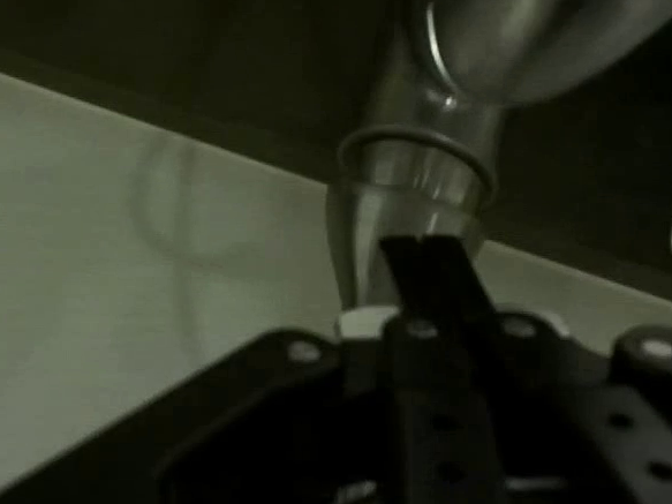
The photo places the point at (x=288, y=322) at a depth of 36 cm.
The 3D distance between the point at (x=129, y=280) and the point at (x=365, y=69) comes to 14 cm.
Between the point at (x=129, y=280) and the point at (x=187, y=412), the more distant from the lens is the point at (x=129, y=280).
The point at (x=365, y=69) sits 36 cm from the camera.
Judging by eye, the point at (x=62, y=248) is 35 cm from the camera.
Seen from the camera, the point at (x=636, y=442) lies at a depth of 10 cm.
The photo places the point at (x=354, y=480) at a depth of 13 cm.
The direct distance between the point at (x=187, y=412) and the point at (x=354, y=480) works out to 3 cm.
